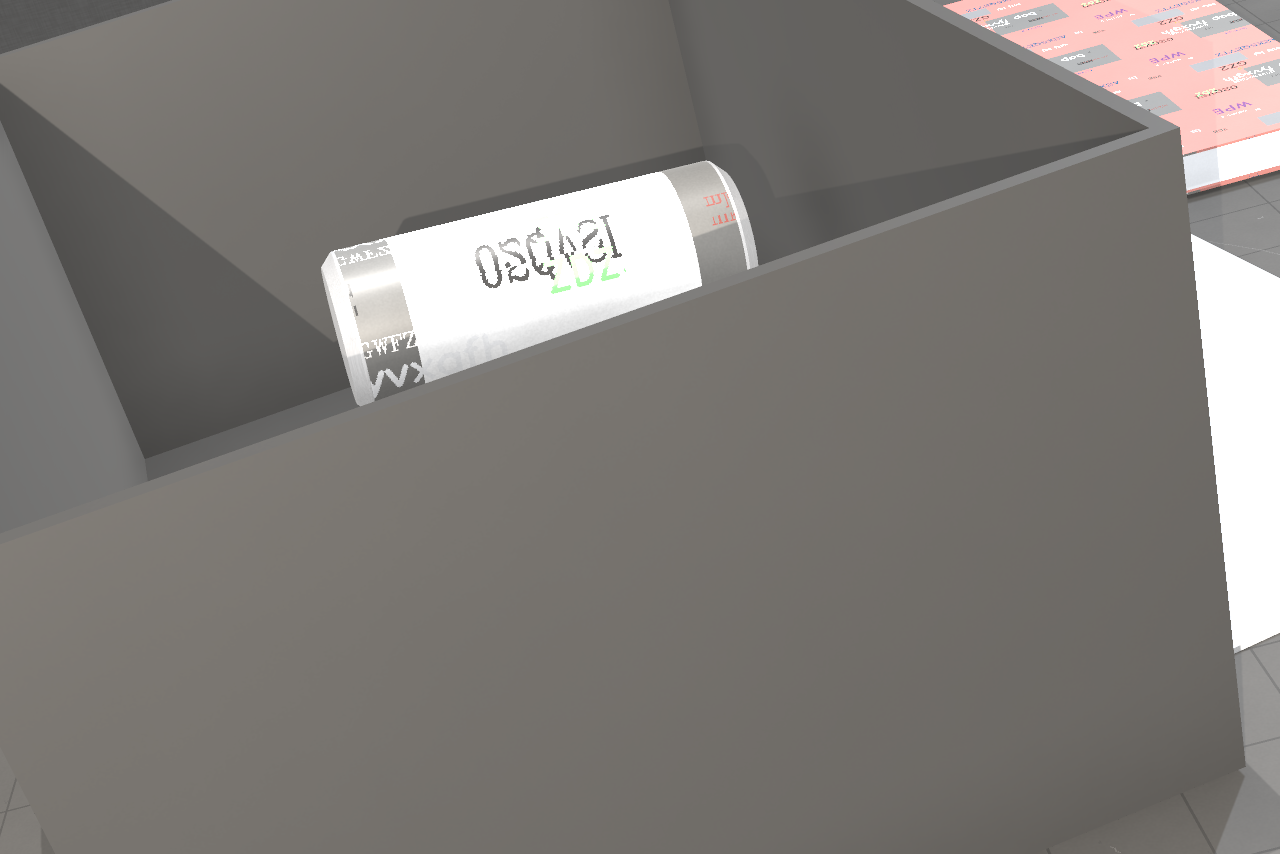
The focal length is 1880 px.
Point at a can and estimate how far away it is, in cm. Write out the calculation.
Pixel: (529, 274)
Edges: (336, 332), (740, 197)
Apparent size = √((740 - 336)² + (332 - 197)²) = 426 px
Physical size ≈ 13.4 cm
Distance from the camera = focal length × physical size / apparent size = 1880 × 13.4 / 426 = 59.1 cm
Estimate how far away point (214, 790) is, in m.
0.38
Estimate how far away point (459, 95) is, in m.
0.72
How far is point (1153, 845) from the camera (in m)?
0.45
